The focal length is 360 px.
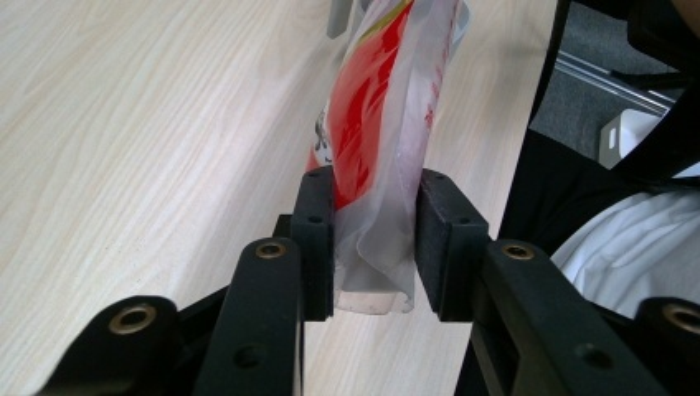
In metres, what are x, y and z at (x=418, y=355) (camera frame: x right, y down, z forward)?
(0.053, 0.122, 0.276)

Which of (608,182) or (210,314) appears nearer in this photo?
(210,314)

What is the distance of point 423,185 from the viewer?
0.351 feet

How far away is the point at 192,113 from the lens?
0.323 meters

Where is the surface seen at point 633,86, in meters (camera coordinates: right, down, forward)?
(0.976, -0.385, 1.225)

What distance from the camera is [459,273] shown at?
0.280 ft

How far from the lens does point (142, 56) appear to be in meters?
0.337

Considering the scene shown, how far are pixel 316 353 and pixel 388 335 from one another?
0.188 feet

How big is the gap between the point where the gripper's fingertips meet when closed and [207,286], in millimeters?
214

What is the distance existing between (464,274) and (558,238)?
0.367m

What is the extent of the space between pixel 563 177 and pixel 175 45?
44.2cm

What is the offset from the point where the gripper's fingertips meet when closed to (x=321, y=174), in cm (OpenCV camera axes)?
(-2.0, -1.0, 1.1)

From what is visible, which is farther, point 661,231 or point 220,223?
point 661,231

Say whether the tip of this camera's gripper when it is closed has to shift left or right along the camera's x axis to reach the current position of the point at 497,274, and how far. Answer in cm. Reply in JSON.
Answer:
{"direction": "right", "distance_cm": 2.0}

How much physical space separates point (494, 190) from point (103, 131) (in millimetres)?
352

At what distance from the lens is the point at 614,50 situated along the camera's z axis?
1282 mm

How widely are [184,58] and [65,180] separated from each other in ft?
0.490

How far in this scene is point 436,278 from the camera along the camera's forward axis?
89mm

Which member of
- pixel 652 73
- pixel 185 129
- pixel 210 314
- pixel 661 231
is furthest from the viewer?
pixel 652 73

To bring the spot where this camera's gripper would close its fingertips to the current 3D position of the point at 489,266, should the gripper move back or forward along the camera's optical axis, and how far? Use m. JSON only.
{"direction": "back", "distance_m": 0.036}

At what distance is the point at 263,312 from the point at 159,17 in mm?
396

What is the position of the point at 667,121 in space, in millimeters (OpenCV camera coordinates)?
(365, -88, 408)

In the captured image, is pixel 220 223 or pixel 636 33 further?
pixel 636 33

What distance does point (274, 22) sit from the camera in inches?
14.48

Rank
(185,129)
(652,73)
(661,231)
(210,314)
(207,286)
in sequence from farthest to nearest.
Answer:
1. (652,73)
2. (661,231)
3. (185,129)
4. (207,286)
5. (210,314)

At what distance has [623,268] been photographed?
1.091ft

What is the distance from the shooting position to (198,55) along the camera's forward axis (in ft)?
1.129
